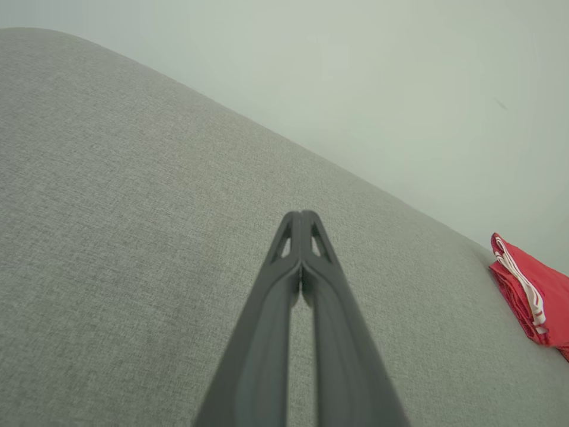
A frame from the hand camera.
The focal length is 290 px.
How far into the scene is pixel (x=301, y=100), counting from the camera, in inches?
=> 21.8 inches
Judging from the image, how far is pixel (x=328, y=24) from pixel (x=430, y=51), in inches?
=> 7.4 inches
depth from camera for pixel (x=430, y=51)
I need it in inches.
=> 19.4 inches
